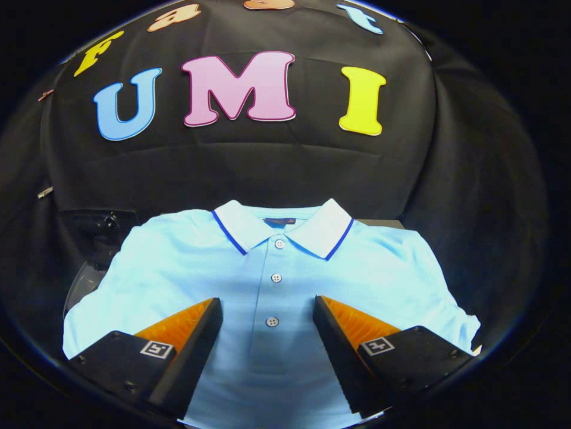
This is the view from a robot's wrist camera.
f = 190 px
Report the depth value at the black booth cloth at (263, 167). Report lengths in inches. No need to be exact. That's 25 in.
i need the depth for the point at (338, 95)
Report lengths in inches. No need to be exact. Maybe 19 in.
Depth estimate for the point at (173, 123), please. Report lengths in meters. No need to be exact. The camera is 0.50 m from the point at (173, 123).
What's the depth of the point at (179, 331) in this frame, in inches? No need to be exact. It's 3 in away.
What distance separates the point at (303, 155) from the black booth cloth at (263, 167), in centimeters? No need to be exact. Best guess: 14 cm.
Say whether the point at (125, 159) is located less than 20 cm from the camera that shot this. no
